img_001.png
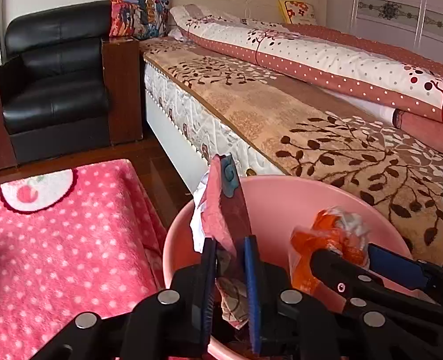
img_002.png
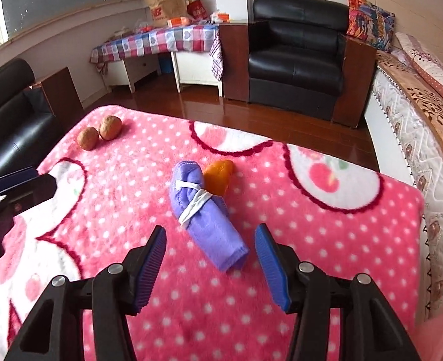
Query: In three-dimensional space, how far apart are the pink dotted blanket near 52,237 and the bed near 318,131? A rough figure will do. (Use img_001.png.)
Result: 17 inches
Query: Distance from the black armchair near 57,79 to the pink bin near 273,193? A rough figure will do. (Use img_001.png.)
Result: 57 inches
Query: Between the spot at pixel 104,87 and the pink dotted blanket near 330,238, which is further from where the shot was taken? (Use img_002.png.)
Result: the spot at pixel 104,87
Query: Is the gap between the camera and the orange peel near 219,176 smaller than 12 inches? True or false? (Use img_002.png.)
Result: true
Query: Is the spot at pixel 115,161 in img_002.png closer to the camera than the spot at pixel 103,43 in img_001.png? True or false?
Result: true
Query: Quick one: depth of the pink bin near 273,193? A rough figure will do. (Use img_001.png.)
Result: 12 inches
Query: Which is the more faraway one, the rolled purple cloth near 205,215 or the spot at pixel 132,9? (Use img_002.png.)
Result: the spot at pixel 132,9
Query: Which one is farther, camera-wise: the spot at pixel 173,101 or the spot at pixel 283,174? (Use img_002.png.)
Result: the spot at pixel 173,101
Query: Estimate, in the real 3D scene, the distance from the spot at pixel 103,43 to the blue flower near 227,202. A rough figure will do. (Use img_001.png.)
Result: 51 inches
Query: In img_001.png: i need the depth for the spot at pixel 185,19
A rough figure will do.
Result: 51 inches
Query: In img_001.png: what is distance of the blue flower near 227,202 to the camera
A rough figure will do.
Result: 5 inches
